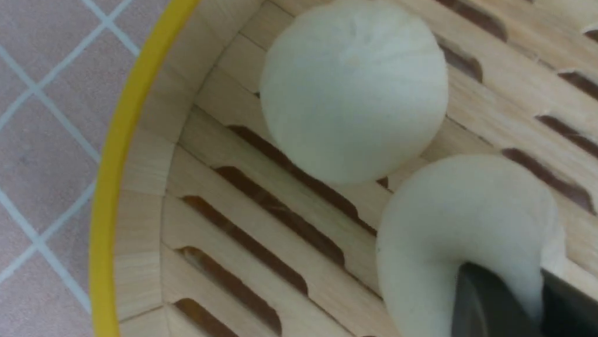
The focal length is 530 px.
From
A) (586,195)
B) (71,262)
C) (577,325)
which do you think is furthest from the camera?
(71,262)

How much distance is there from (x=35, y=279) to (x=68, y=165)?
4.5 centimetres

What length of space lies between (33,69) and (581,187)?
0.203 metres

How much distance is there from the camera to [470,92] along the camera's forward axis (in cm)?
17.1

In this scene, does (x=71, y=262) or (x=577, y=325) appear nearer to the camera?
(x=577, y=325)

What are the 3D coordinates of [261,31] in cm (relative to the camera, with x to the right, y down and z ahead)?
(-1.3, -4.6, 17.8)

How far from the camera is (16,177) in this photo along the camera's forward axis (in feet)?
0.679

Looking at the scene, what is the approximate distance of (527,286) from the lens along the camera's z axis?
10.7cm

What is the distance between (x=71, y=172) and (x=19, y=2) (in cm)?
7.6

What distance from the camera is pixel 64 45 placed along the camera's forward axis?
0.690ft

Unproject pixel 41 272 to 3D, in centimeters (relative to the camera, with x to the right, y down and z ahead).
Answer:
(-9.9, 4.0, 20.1)

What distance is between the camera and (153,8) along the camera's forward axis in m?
0.207

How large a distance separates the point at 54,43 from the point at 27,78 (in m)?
0.018

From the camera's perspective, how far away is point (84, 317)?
196 mm

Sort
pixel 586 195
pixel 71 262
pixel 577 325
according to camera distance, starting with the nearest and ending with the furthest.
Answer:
pixel 577 325
pixel 586 195
pixel 71 262

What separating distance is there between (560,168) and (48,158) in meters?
0.182

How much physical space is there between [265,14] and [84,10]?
0.269ft

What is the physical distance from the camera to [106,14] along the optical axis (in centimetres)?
20.9

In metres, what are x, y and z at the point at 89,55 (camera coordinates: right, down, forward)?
(-0.083, -0.045, 0.208)

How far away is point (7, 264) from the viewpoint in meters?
0.203

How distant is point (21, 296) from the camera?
20.1 cm

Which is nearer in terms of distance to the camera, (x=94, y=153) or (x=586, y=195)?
(x=586, y=195)
